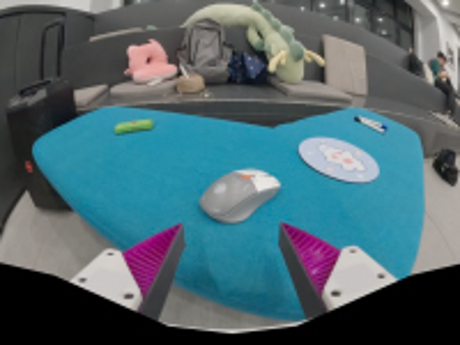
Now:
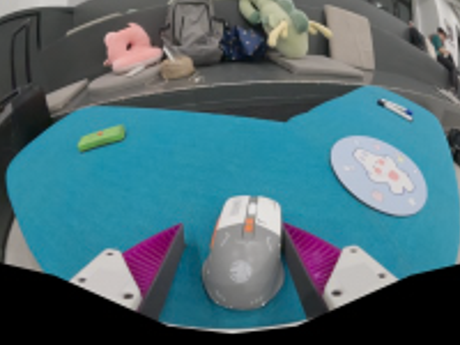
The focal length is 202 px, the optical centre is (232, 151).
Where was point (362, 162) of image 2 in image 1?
[323, 151]
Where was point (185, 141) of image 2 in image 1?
[199, 133]
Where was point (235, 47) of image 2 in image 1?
[241, 70]
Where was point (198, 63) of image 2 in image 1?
[208, 82]
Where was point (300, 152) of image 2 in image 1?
[278, 144]
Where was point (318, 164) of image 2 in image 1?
[290, 150]
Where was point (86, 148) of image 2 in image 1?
[121, 131]
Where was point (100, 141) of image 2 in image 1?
[133, 127]
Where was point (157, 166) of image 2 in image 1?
[180, 144]
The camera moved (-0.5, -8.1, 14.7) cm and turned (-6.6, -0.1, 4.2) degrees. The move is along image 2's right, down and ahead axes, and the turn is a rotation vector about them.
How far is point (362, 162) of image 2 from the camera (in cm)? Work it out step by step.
Match in image 1: (323, 151)
Lens distortion: too large to triangulate
Depth ≈ 27.7 cm
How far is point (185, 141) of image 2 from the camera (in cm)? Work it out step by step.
Match in image 1: (199, 133)
Lens distortion: small
Corrected for the turn = (199, 133) rotated by (6.6, 0.1, -4.2) degrees = (197, 112)
Disparity in y = 112 - 141 = -29 px
Pixels from centre = 112 - 151 = -39 px
Depth = (focal length × move down - pixels from centre × move ahead) / disparity = (202 × (-8.1) - (-39) × 14.7) / (-29) = (-1636.2 - (-573.3)) / (-29) = -1062.9 / (-29) = 36.7 cm
